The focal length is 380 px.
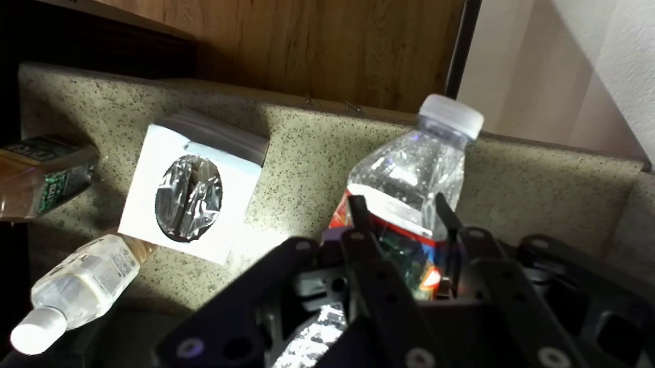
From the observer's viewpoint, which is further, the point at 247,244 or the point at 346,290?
the point at 247,244

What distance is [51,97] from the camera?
456 mm

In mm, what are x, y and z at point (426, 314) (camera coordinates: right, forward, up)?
(24, 94, -33)

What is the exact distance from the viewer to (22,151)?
14.98 inches

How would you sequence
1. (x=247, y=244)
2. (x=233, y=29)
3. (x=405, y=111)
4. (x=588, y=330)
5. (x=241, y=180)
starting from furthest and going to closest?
(x=405, y=111) > (x=233, y=29) > (x=247, y=244) > (x=241, y=180) > (x=588, y=330)

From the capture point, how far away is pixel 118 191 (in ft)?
1.632

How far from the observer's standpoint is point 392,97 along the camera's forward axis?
4.404ft

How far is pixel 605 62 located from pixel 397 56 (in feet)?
2.371

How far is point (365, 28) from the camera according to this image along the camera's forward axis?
127.2 cm

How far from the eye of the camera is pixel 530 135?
33.70 inches

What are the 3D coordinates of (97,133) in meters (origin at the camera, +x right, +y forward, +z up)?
(-0.293, 0.474, 0.065)

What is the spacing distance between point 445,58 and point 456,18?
0.133 meters

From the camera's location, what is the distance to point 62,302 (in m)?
0.337

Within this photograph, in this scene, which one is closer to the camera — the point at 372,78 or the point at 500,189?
the point at 500,189

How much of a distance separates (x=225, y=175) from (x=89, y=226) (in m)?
0.266

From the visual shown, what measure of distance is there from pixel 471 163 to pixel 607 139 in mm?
299

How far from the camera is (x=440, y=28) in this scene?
129.6 cm

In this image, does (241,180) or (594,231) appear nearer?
(241,180)

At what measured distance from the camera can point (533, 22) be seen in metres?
0.897

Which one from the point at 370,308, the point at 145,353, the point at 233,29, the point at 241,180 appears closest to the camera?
the point at 370,308

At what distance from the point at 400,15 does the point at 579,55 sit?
0.673m

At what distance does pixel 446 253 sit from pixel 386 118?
15.82 inches

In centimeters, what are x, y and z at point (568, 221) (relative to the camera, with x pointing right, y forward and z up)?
(36.5, 57.6, -5.6)
